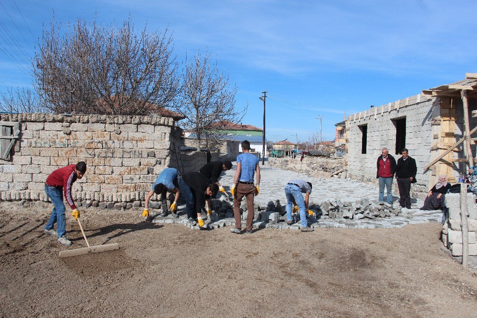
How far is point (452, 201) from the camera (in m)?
5.160
